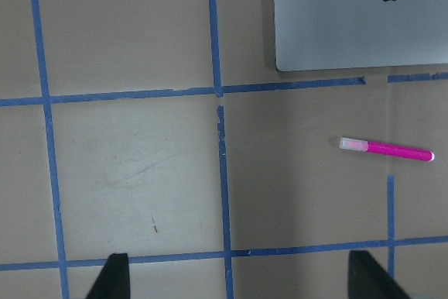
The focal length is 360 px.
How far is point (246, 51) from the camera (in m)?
0.490
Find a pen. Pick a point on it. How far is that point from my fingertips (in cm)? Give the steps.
Where the fingertips would meet: at (236, 259), depth ≈ 16.0 cm
Pen: at (386, 148), depth ≈ 49.7 cm
Ahead = object depth − fingertip depth = 49.7 − 16.0 = 33.7 cm
Right of the fingertips ≈ 23.3 cm
Down from the fingertips ≈ -3.1 cm
Distance = √(ahead² + right² + down²) = √(33.7² + 23.3² + (-3.1)²) = 41.1 cm
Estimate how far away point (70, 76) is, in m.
0.491
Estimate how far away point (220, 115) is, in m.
0.499
